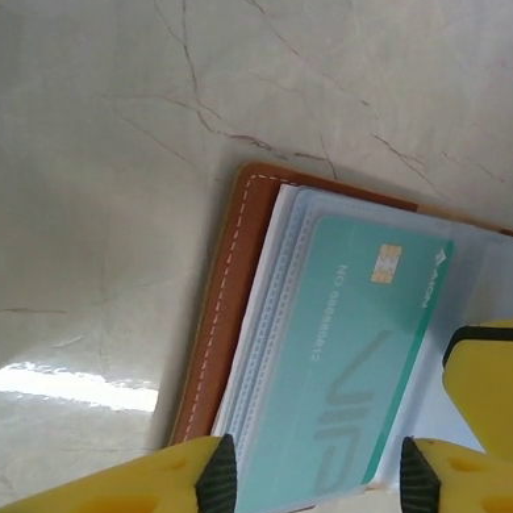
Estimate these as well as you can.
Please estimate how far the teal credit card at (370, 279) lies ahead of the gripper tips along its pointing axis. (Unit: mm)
~56 millimetres

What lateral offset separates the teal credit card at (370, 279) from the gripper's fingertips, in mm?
Right by 14 millimetres

